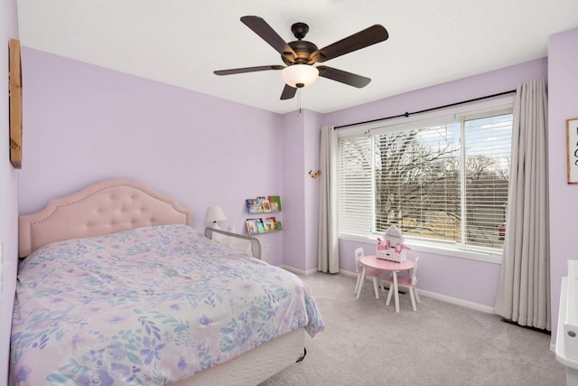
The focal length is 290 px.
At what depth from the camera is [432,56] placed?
2576 millimetres

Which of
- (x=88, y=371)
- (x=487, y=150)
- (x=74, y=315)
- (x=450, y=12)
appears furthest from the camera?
(x=487, y=150)

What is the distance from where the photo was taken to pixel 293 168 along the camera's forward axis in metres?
4.34

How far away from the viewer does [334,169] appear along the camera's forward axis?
13.9 feet

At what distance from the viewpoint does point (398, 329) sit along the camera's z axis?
101 inches

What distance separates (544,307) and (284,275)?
7.56 feet

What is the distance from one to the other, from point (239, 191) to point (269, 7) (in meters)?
2.44

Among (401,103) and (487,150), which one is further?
(401,103)

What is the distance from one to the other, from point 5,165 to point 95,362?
86 cm

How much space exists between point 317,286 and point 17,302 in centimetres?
288

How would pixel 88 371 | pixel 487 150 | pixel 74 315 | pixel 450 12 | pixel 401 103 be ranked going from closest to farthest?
1. pixel 88 371
2. pixel 74 315
3. pixel 450 12
4. pixel 487 150
5. pixel 401 103

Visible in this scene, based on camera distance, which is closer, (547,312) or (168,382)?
(168,382)

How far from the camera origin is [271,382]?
189 centimetres

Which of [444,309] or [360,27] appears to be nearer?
[360,27]

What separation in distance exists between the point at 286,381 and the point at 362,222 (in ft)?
8.39

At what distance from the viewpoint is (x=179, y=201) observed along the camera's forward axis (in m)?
3.37

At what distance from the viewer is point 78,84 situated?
267cm

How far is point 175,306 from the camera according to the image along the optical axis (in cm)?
152

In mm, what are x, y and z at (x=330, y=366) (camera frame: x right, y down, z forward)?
(298, 1232, 2051)

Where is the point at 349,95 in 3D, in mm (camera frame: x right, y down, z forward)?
(751, -1220, 3609)

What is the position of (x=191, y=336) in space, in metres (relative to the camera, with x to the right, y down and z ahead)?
(-0.49, 0.73, 1.46)

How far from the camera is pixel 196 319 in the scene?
1.51m

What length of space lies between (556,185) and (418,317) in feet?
5.28
